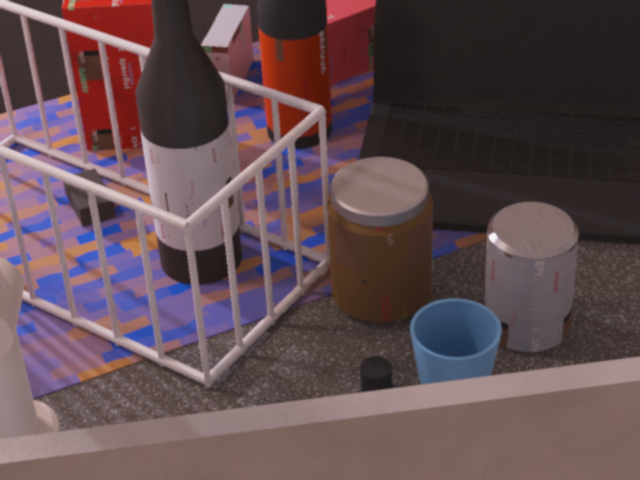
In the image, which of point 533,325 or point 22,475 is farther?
point 533,325

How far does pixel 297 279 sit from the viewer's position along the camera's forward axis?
1.248 m

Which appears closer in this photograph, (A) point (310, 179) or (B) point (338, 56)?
(A) point (310, 179)

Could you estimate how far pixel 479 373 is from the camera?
3.591 feet

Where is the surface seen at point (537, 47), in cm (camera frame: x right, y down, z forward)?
(22.1, -19.6, 143.0)

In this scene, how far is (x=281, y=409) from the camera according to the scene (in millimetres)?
845

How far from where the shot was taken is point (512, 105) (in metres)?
1.457

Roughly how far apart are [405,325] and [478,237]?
138 mm

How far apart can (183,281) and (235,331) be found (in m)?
0.113

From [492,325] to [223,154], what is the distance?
27.8 cm

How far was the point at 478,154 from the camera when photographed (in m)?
1.393

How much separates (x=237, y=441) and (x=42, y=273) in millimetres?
514

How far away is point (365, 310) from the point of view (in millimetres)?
1212

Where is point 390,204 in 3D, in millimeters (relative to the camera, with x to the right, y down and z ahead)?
(58, -29, 1157)

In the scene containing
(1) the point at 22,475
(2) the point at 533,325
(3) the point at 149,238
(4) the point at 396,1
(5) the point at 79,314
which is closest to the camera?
(1) the point at 22,475

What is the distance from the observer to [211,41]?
1478 millimetres

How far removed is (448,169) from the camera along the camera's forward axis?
137.7cm

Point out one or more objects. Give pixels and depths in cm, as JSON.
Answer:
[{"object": "jar", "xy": [380, 239], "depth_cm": 115.9}, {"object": "laptop", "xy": [513, 107], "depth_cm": 145.8}]
